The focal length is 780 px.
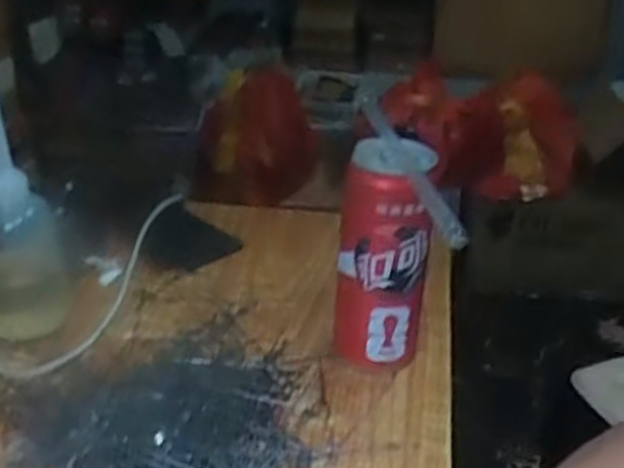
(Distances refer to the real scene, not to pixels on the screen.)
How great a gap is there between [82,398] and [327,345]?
173 millimetres

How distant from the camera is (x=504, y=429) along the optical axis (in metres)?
1.631

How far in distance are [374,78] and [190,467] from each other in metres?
2.509

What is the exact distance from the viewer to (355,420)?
0.489 meters

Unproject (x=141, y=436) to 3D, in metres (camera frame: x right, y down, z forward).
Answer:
(-0.100, 0.119, 0.453)

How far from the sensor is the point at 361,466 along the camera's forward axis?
17.90 inches

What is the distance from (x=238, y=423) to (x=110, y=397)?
84mm

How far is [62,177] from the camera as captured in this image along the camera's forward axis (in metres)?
2.001

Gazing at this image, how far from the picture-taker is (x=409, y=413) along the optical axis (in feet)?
1.626

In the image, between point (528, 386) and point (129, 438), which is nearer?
point (129, 438)

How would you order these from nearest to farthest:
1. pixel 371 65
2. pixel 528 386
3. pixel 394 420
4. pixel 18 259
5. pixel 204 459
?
pixel 204 459, pixel 394 420, pixel 18 259, pixel 528 386, pixel 371 65

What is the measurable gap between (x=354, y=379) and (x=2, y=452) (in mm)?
227

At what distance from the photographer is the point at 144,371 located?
0.511 metres

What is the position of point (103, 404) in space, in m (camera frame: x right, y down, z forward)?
(-0.130, 0.106, 0.477)

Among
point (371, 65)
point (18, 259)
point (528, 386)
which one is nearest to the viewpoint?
point (18, 259)

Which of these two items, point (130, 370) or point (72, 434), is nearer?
point (72, 434)

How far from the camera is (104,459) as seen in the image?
0.434m

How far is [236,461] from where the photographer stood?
17.53 inches

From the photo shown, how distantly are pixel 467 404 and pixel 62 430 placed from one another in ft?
4.439

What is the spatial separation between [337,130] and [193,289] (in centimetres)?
173.5

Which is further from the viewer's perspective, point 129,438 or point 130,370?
point 130,370

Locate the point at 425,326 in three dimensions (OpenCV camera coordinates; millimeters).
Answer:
(83, 69, 593)

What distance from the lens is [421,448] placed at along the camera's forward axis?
1.541 feet
